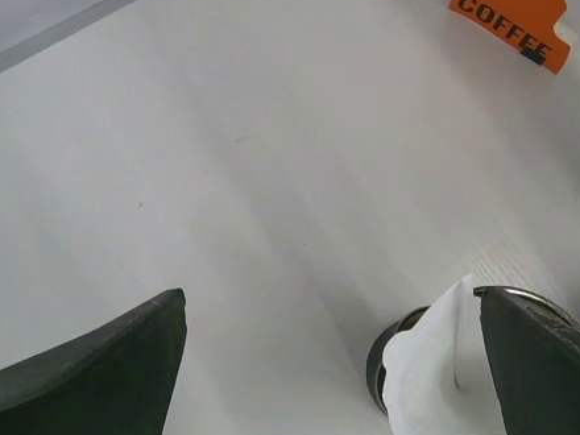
Q: Along the viewing direction, how far away is the point at 59,135? No need to be exact.
A: 49 centimetres
Q: Between the point at 297,311 and the point at 29,220, what's the distance? No need to be exact.
A: 25 centimetres
Q: Could you estimate how far the point at 322,231 is from the camera? No need to be exact.
A: 46 centimetres
Q: Can you tell if the point at 297,311 is closer to the camera than the point at 440,392? Return a boolean.
A: False
Q: The point at 29,220: less than 100 centimetres from camera? Return a boolean.
A: True
Q: The point at 440,392 to the point at 49,63, how far? No need to be exact.
A: 46 centimetres
Q: Estimate the distance from the camera to the point at 281,37. No need to be exact.
A: 51 centimetres
